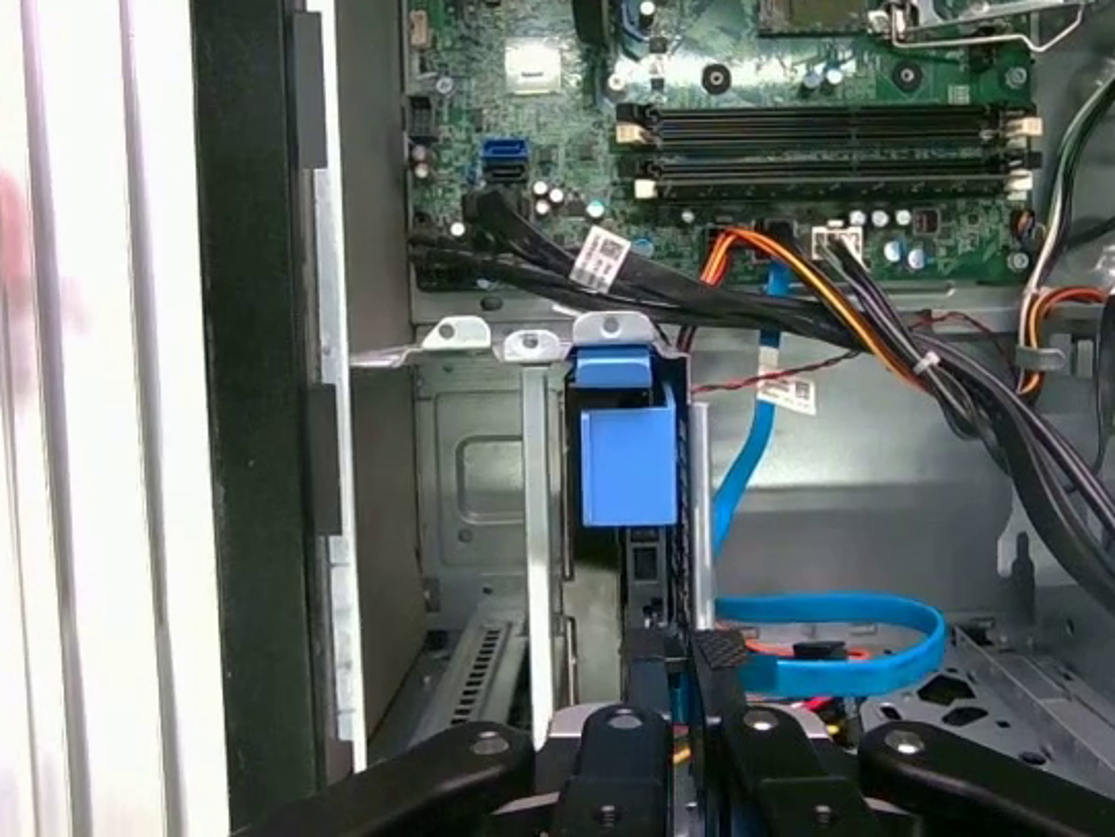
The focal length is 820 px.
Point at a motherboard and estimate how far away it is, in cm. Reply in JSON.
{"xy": [652, 52], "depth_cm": 31.8}
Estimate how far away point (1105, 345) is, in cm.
26.1
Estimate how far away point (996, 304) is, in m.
0.33
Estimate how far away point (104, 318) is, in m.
0.34
